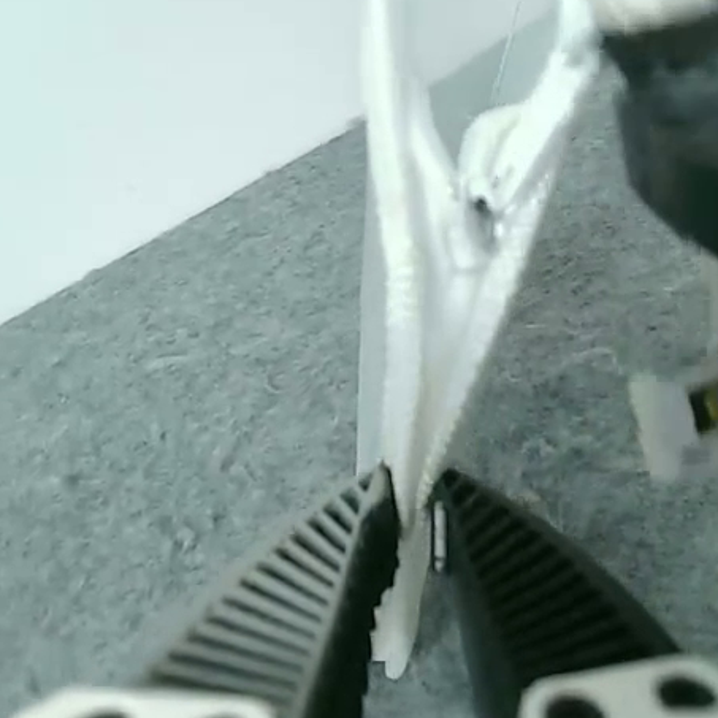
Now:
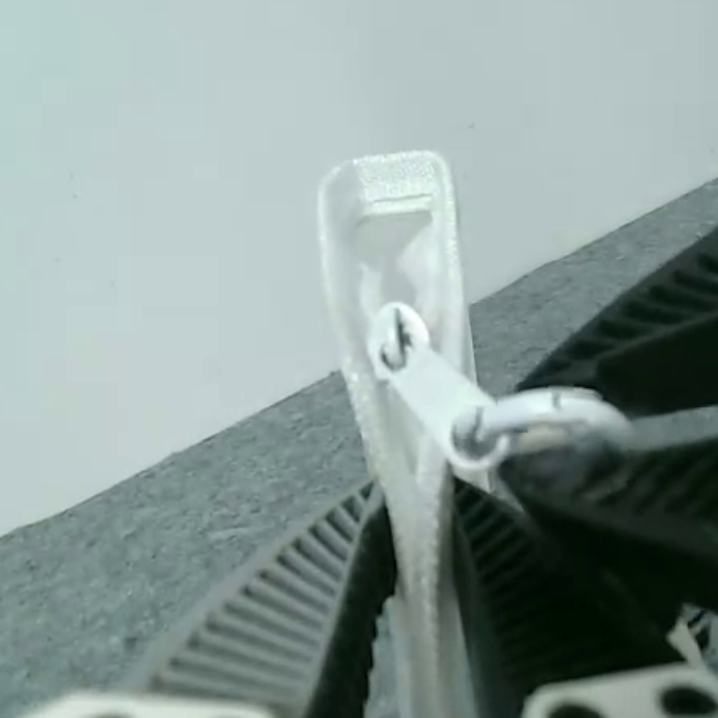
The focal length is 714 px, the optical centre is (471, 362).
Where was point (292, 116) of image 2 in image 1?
out of view
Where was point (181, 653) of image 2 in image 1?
on the gripper
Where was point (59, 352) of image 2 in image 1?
out of view
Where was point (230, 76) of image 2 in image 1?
out of view
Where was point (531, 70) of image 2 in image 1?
out of view
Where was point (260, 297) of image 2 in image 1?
[170, 81]
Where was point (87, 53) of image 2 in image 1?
out of view
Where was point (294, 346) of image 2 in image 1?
[218, 142]
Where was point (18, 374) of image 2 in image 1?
out of view
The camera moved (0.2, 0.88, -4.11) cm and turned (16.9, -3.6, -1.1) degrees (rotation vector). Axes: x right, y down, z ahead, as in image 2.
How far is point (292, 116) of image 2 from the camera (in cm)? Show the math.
Match in image 1: out of view, so can't triangulate
Estimated depth ≈ 44.8 cm
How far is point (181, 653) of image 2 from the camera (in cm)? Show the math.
Match in image 1: it moves with the camera, so can't triangulate
Estimated depth ≈ 8.7 cm
